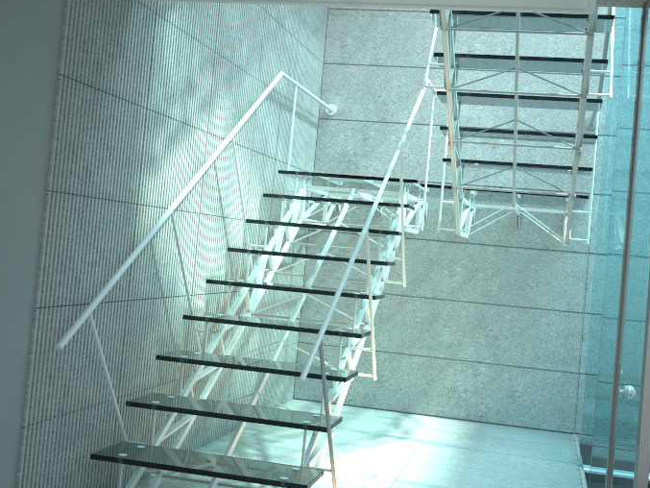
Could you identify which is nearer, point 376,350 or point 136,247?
point 136,247

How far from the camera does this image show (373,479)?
4.15 metres

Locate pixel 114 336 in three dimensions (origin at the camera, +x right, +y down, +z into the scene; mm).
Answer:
(-853, 376, 3537)

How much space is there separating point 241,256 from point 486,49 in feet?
7.74

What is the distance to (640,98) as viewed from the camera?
277cm

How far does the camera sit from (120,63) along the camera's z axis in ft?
11.0

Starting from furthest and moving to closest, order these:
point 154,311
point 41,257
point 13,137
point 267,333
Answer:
point 267,333 > point 154,311 > point 41,257 > point 13,137

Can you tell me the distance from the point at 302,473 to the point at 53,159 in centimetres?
143

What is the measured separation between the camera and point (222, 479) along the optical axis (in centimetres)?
397

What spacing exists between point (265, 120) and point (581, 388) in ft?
8.17

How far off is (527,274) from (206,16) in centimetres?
286

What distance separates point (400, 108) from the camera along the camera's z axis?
19.7 ft

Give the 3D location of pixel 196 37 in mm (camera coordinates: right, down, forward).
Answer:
(-604, -969, 4021)

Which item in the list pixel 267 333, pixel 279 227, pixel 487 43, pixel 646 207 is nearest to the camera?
pixel 646 207

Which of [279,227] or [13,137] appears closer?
[13,137]

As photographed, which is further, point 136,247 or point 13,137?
point 136,247

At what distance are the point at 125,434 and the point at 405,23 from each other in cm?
369

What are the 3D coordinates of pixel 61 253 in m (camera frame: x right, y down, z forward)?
(-0.94, 0.03, 3.11)

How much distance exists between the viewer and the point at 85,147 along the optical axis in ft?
10.5

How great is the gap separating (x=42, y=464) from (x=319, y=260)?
183 cm

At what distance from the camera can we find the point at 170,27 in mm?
3749

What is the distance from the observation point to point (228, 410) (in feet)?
11.2

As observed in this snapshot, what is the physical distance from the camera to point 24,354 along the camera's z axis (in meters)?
2.96
